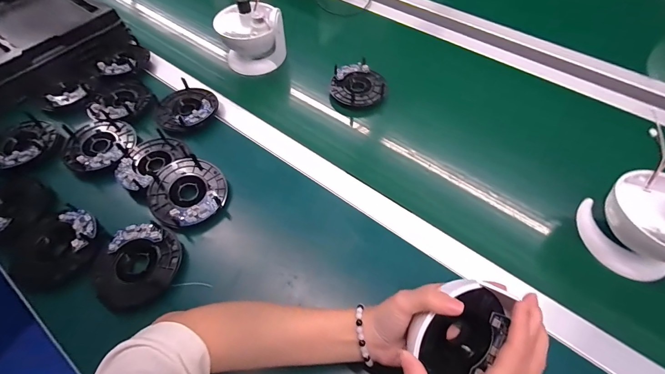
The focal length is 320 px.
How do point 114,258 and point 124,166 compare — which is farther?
point 124,166

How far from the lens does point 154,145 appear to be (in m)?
0.495

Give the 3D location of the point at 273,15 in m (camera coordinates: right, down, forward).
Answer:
(-0.105, -0.303, 0.562)

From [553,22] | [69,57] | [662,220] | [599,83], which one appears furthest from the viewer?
[553,22]

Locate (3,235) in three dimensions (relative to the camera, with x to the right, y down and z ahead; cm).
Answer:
(-43.0, 6.4, 41.4)

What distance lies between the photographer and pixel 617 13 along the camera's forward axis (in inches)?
32.16

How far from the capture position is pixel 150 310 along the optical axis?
1.240 ft

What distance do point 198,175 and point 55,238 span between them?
19.2cm

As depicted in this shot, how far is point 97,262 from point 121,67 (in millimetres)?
390

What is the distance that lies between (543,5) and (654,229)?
851 millimetres

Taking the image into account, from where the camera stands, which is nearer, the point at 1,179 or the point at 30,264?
the point at 30,264

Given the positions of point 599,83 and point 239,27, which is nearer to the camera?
point 239,27

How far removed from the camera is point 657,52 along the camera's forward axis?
0.771 metres

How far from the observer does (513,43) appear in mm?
771

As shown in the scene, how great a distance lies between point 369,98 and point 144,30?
47.5cm

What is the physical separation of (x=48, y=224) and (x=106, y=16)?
428 mm

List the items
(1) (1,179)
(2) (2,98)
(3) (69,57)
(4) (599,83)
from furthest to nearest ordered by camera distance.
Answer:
(4) (599,83), (3) (69,57), (2) (2,98), (1) (1,179)

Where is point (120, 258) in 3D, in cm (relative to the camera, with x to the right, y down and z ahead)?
(-26.4, 8.9, 39.5)

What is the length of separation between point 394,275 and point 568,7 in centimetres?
97.5

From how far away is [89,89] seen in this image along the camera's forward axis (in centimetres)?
55.9

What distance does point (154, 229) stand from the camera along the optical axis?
0.409m

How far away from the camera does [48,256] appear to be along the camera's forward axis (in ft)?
1.335

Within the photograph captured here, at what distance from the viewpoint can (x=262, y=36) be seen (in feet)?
1.851
